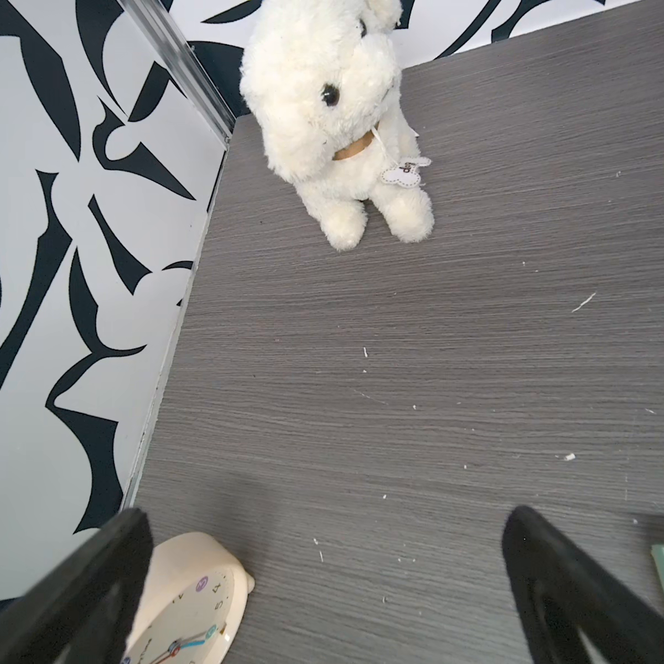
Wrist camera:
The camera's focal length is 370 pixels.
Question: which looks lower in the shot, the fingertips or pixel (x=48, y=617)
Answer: pixel (x=48, y=617)

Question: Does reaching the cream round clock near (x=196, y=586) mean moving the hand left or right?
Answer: left

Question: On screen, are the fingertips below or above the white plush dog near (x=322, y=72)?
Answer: below

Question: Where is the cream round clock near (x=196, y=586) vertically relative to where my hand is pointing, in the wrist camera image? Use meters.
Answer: 0.185 down

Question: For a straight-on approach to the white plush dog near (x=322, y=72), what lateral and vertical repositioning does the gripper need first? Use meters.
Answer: 0.002 right, 0.114 up

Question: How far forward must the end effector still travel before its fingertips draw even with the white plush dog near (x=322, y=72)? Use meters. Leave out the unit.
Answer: 0.231

